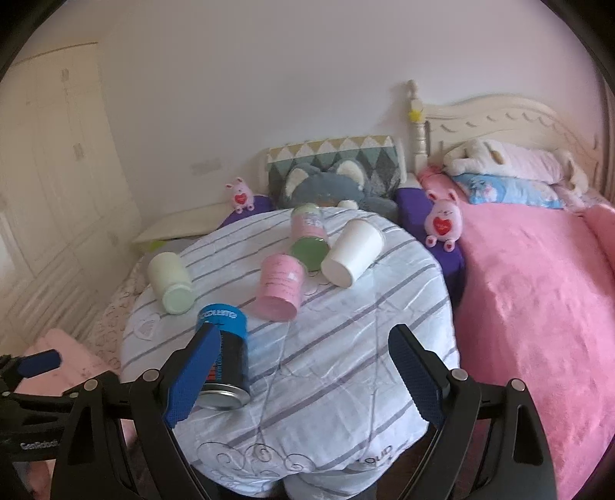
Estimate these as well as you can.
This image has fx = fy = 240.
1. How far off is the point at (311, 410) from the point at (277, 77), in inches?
Somewhere around 55.7 inches.
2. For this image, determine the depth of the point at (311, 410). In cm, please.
Roughly 19.8 centimetres.
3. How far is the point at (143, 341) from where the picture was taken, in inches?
It's roughly 12.1 inches from the lens.
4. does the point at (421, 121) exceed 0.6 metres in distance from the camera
Yes.
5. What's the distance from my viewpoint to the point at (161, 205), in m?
About 1.707 metres from the camera.
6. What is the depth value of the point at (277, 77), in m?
0.999 metres from the camera.
